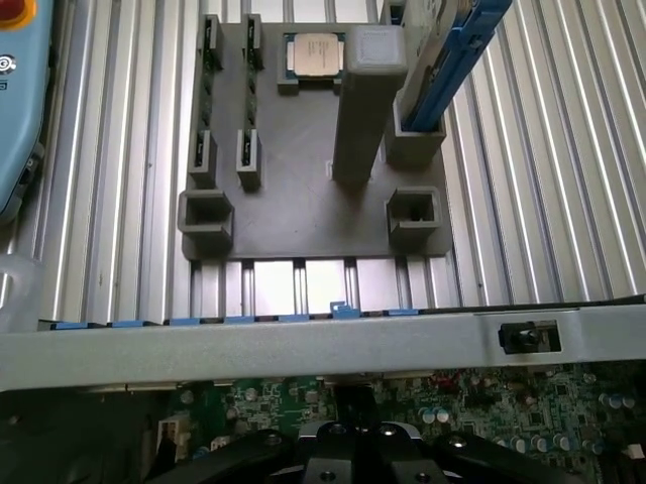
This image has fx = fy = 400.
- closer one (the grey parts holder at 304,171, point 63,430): point 63,430
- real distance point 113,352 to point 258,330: 4.5 cm
